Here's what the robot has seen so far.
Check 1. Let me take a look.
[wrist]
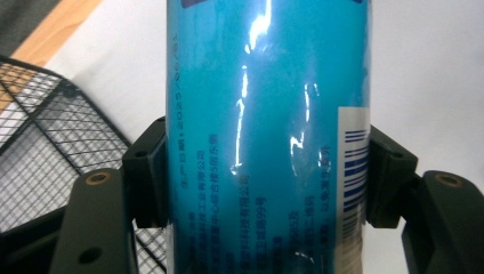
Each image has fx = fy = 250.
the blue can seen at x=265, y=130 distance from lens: 62 millimetres
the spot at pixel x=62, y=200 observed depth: 287 millimetres
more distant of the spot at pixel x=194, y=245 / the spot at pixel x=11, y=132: the spot at pixel x=11, y=132
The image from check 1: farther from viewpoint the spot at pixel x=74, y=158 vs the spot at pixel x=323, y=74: the spot at pixel x=74, y=158
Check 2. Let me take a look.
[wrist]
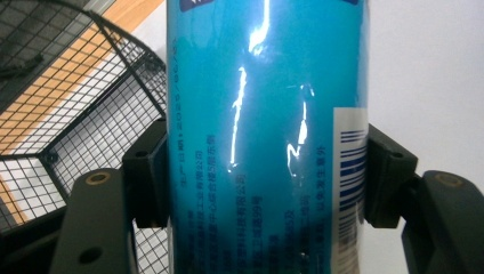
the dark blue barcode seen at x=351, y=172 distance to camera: 70 millimetres
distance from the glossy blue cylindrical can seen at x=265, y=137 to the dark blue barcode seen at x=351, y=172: 28 millimetres
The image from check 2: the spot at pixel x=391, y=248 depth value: 247 millimetres
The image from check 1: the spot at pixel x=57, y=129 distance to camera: 291 millimetres
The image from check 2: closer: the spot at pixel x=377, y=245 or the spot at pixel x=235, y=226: the spot at pixel x=235, y=226
